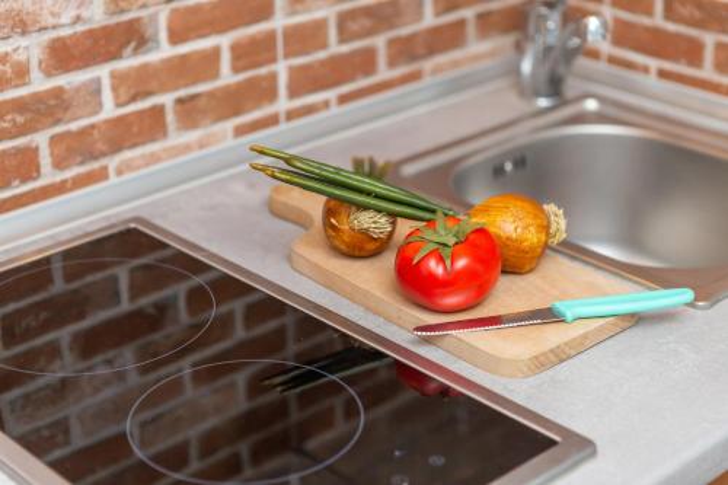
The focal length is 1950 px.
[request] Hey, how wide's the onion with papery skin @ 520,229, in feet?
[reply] 0.2 ft
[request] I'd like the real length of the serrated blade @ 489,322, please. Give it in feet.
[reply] 0.4 ft
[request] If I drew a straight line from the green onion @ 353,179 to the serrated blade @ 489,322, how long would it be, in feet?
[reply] 0.5 ft
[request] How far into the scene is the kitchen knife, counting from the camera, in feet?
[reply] 4.8 ft
